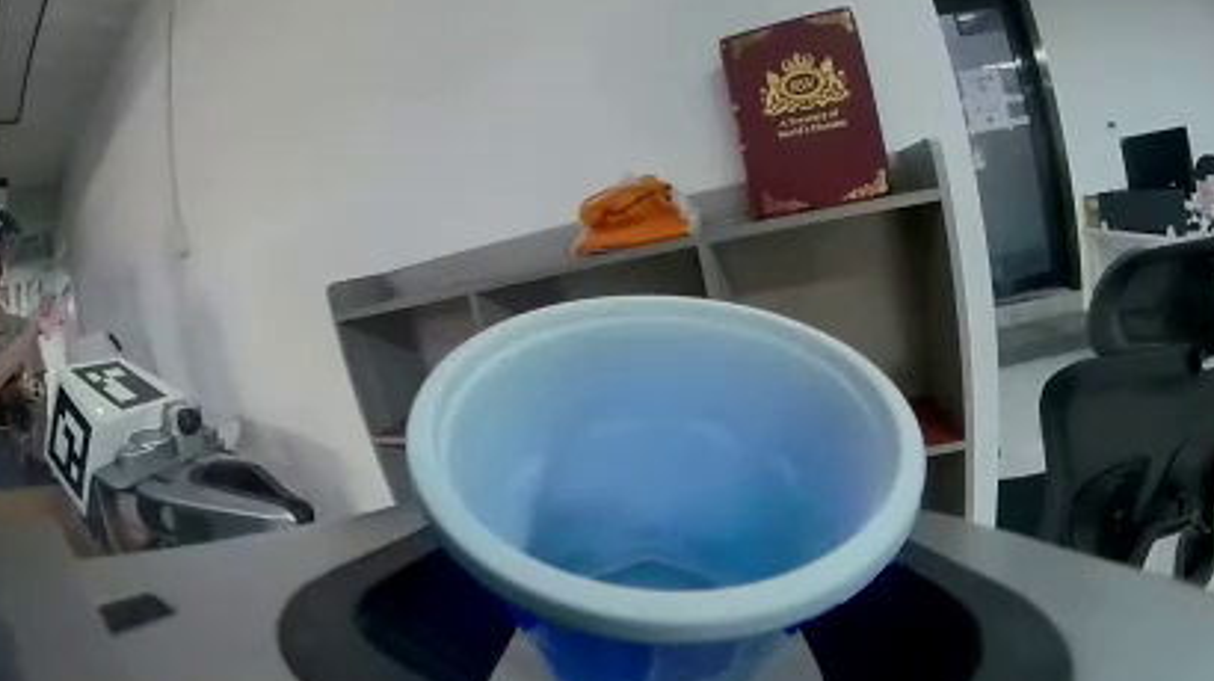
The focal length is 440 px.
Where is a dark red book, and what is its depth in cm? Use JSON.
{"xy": [803, 116], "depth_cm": 47.7}
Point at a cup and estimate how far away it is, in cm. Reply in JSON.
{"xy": [661, 481], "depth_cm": 9.9}
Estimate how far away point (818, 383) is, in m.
0.08
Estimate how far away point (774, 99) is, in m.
0.48
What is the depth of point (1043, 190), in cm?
252.4
